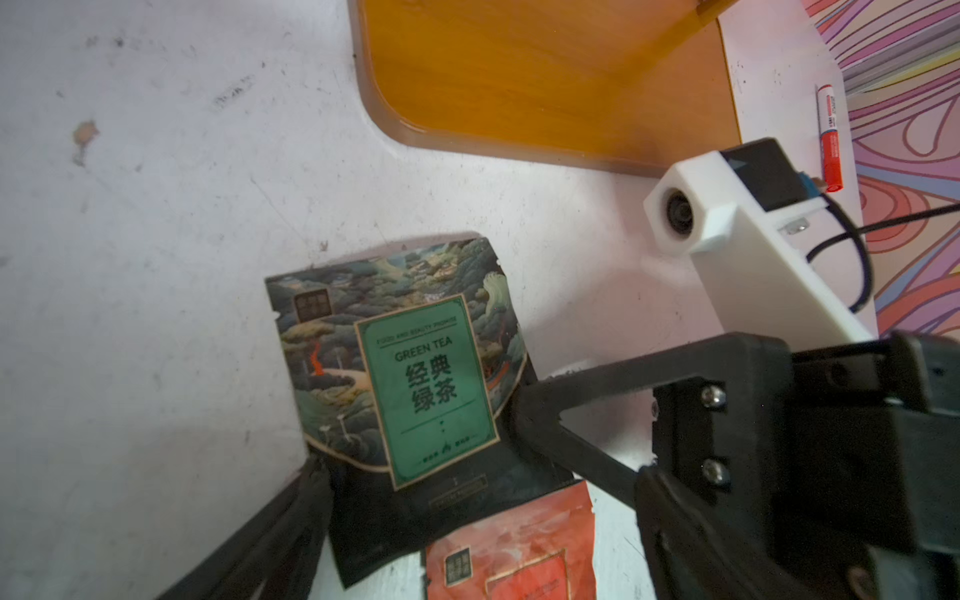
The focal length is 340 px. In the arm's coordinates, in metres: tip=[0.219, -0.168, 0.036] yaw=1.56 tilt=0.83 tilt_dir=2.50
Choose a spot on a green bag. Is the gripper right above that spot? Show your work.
Green bag: pixel (425, 384)
Going straight down, the gripper lands at: (449, 466)
Gap right in the picture ≈ -0.010 m
Gap up in the picture ≈ 0.026 m
Picture right, in the arm's axes = (cos(yaw), sin(yaw)) = (cos(1.56), sin(1.56)) = (0.011, 1.000)
Picture up, in the arm's axes = (-sin(yaw), cos(yaw)) = (-1.000, 0.011)
Move = gap right × picture right + gap up × picture up = -0.010 × (0.011, 1.000) + 0.026 × (-1.000, 0.011) = (-0.026, -0.010) m
Target = tip + move = (0.219, -0.168) + (-0.026, -0.010) = (0.193, -0.178) m
Length of the move = √((-0.026)² + (-0.010)²) = 0.028 m
Lined up (within 0.02 m)? 0.028 ≥ 0.02, so no
